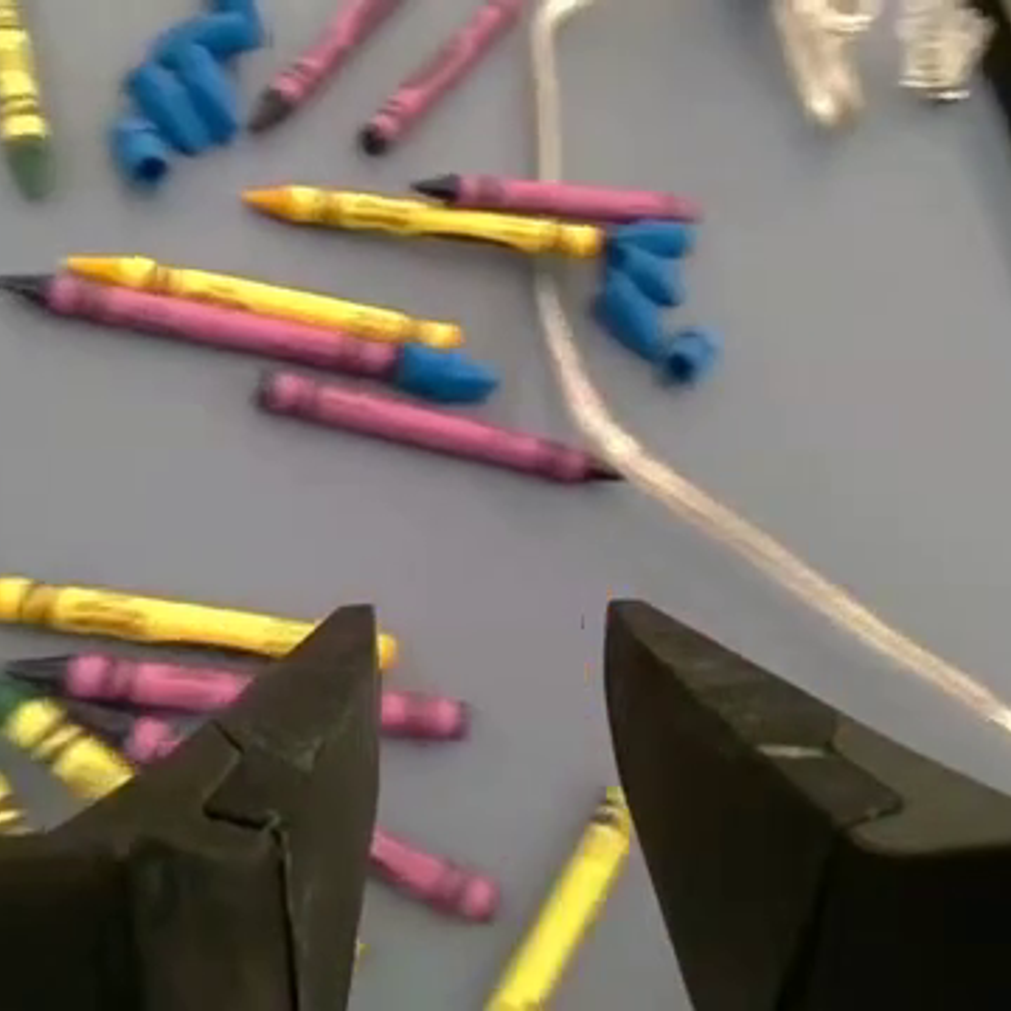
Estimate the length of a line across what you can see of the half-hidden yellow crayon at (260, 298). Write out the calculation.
Real size ≈ 9.2 cm
Opposite edges: (75, 258), (459, 342)
Size in pixels = √((459 − 75)² + (342 − 258)²) = 393 px
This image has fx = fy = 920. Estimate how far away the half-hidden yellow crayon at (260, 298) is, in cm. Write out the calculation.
Depth = focal length × real size / size in pixels = 920 × 9.2 / 393 = 21.5 cm
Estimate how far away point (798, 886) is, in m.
0.065
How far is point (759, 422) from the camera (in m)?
0.251
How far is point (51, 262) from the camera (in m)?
0.211
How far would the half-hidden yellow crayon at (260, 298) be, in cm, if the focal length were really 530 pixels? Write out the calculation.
Depth = focal length × real size / size in pixels = 530 × 9.2 / 393 = 12.4 cm
